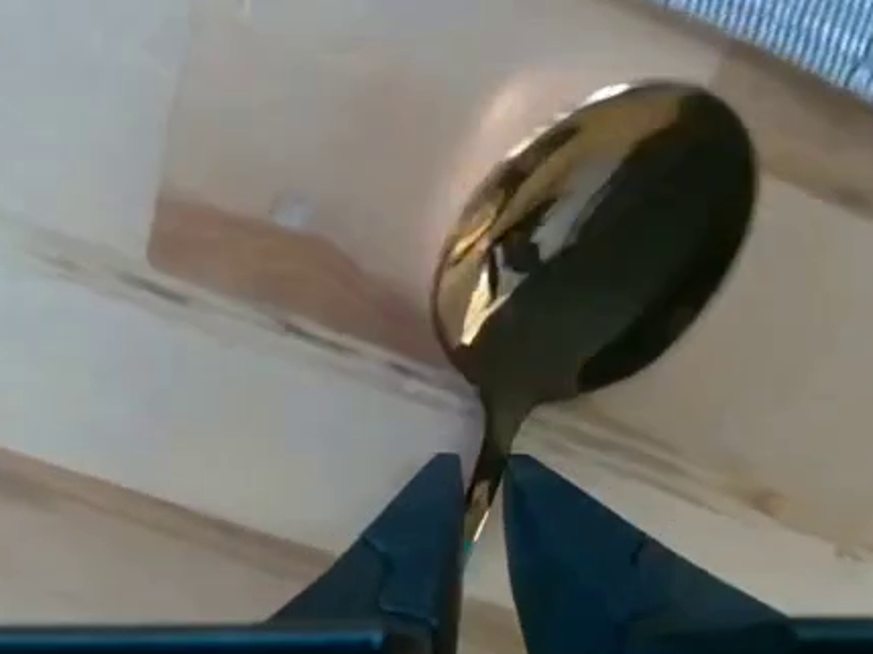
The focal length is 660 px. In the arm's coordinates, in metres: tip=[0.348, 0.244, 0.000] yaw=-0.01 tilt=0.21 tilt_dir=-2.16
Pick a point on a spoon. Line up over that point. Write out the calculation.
Spoon: pixel (591, 255)
Spot straight below the gripper: (488, 454)
Gap right in the image ~ 0.012 m
Gap up in the image ~ 0.040 m
Image right, in the arm's axes = (cos(yaw), sin(yaw)) = (cos(-0.01), sin(-0.01)) = (1.000, -0.010)
Image up, in the arm's axes = (-sin(yaw), cos(yaw)) = (0.010, 1.000)
Move = gap right * image right + gap up * image up = 0.012 * (1.000, -0.010) + 0.040 * (0.010, 1.000) = (0.012, 0.040) m
Target = tip + move = (0.348, 0.244) + (0.012, 0.040) = (0.360, 0.284) m
Distance to move = sqrt(0.012**2 + 0.040**2) = 0.042 m
Lined up to begin with (within 0.02 m)? 0.042 >= 0.02, so no
